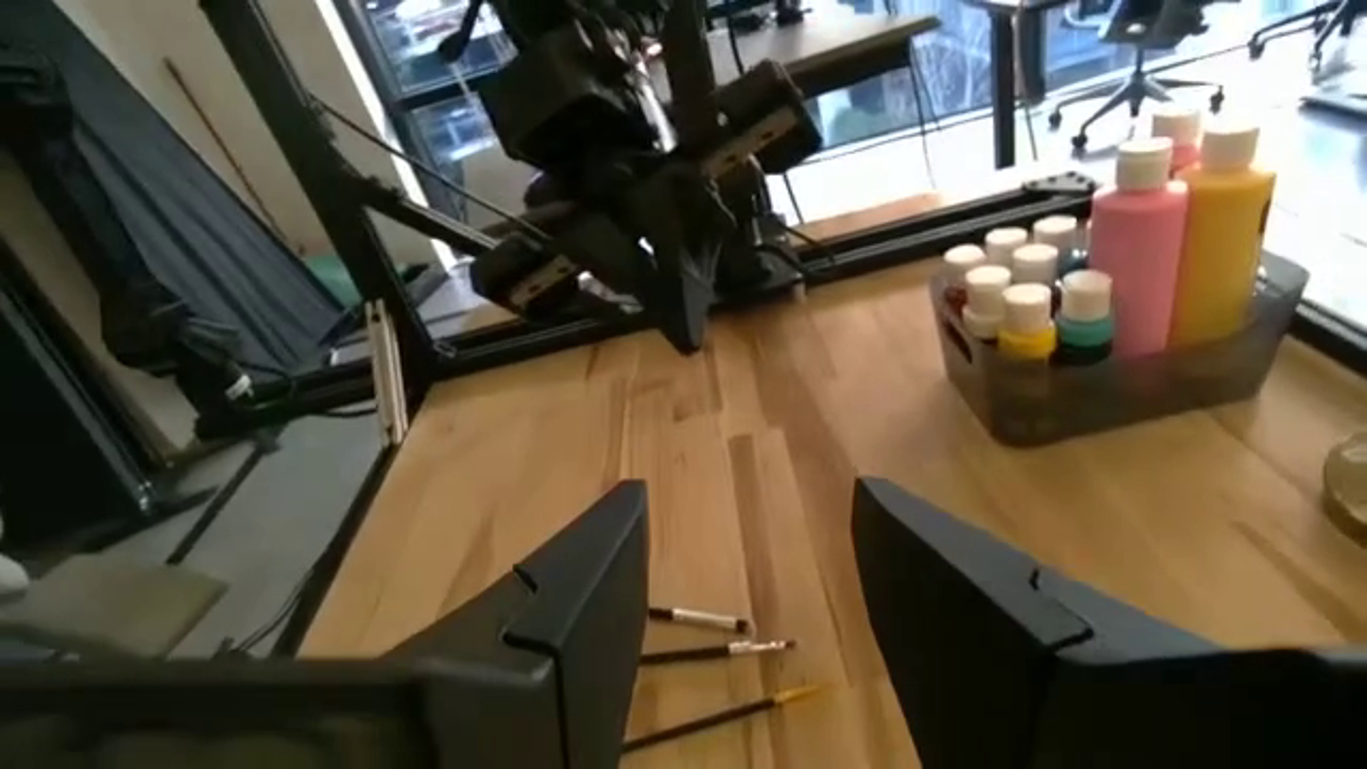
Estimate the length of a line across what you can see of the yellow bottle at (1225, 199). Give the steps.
Actual span ≈ 12.7 cm
Edge pixels: (1216, 339), (1230, 124)
Apparent span = √((1230 − 1216)² + (339 − 124)²) = 215 px
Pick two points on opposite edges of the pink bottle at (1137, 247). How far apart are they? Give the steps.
Actual span ≈ 13.0 cm
Edge pixels: (1132, 356), (1142, 140)
Apparent span = √((1142 − 1132)² + (356 − 140)²) = 216 px
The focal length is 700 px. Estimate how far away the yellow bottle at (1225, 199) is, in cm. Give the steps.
Distance = focal length × actual span / apparent span = 700 × 12.7 / 215 = 41.3 cm
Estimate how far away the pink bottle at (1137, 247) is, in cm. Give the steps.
Distance = focal length × actual span / apparent span = 700 × 13.0 / 216 = 42.1 cm
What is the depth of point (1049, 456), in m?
0.448
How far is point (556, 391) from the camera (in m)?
0.675
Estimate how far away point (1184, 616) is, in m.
0.338
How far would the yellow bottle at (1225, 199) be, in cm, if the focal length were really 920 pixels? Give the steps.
Distance = focal length × actual span / apparent span = 920 × 12.7 / 215 = 54.3 cm
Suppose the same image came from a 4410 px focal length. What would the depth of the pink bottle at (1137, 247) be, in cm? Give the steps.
Distance = focal length × actual span / apparent span = 4410 × 13.0 / 216 = 265.4 cm
